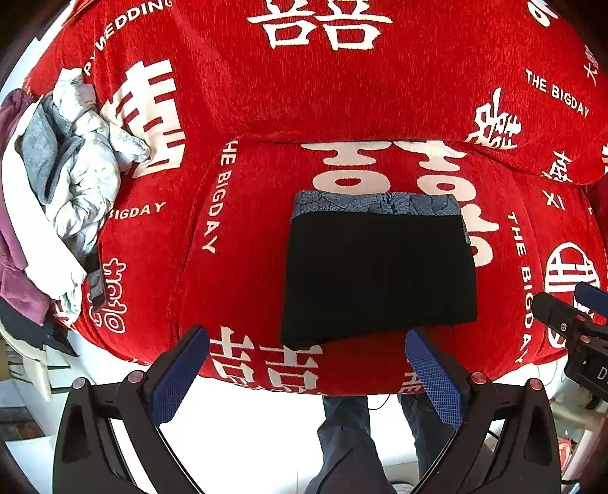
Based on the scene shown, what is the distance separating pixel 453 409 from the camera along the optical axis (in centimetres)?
5.8

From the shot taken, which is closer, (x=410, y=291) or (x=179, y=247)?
(x=410, y=291)

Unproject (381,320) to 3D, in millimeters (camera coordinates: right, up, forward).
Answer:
(97, -76, 275)

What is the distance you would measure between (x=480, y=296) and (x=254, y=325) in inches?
15.44

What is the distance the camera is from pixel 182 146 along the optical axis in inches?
19.00

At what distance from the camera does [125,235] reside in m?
0.427

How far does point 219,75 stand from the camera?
334 millimetres

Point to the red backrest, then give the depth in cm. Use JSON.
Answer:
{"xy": [342, 88], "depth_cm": 33.9}

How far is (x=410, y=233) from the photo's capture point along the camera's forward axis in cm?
29.6

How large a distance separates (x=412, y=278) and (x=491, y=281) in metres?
0.208

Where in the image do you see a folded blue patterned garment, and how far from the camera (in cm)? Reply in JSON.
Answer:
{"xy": [375, 203], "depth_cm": 30.9}

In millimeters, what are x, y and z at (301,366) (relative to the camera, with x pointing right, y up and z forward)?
(-3, -170, 347)

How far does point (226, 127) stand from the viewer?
447 millimetres

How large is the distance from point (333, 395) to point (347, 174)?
15.97 inches

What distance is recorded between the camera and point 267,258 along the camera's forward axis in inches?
15.02

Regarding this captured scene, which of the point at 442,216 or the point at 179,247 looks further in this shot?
the point at 179,247

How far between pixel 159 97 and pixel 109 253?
1.237ft

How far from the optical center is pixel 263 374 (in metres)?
0.362

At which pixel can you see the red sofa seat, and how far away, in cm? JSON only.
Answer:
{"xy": [243, 288], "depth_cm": 37.5}
